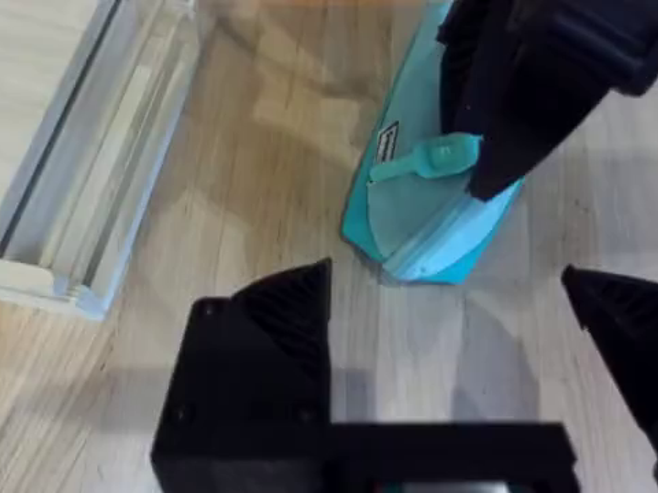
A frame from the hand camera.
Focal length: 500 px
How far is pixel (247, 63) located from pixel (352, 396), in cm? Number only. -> 21.6
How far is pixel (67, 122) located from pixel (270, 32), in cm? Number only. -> 15.0
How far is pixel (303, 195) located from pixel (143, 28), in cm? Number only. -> 12.6
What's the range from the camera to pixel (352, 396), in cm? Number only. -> 26.2
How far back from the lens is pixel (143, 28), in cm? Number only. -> 27.7
